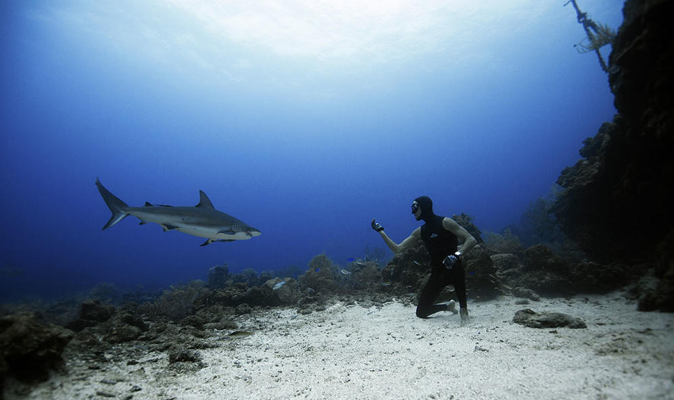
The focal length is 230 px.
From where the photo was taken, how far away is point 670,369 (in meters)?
1.62

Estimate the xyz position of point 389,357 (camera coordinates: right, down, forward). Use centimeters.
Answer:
(72, 215, 317)

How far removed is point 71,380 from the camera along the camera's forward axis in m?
2.22

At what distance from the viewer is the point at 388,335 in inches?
170

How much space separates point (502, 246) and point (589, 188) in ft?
22.1

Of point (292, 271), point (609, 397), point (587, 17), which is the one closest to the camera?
point (609, 397)

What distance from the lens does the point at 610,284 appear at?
4.99 meters

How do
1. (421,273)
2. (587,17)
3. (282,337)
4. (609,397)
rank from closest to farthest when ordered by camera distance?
(609,397) → (282,337) → (421,273) → (587,17)

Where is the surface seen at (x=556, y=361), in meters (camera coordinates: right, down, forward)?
(2.21, 1.62, 2.34)

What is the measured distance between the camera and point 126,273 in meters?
64.4

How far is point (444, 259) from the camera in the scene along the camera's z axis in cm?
489

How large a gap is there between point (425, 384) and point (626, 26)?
4.90m

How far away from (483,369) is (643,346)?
1.34 metres

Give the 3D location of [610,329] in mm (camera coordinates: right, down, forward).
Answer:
(3342, 1580, 2838)

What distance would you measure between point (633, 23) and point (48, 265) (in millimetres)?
74955

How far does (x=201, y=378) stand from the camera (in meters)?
2.64

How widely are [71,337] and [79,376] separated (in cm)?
45

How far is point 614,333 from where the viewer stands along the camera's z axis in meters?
2.62

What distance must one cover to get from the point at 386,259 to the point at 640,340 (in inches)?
1213

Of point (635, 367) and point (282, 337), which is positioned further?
point (282, 337)

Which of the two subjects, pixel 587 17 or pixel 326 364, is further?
pixel 587 17

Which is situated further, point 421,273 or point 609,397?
point 421,273

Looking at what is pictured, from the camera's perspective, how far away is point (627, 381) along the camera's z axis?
5.58 ft
